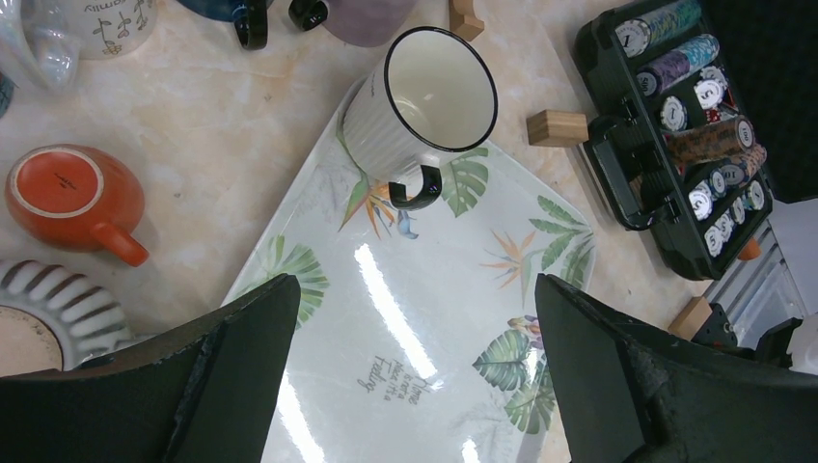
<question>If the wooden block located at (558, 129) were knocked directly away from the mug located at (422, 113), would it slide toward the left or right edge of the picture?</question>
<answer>right</answer>
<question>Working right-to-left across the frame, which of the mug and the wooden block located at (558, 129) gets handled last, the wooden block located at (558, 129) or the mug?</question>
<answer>the mug</answer>
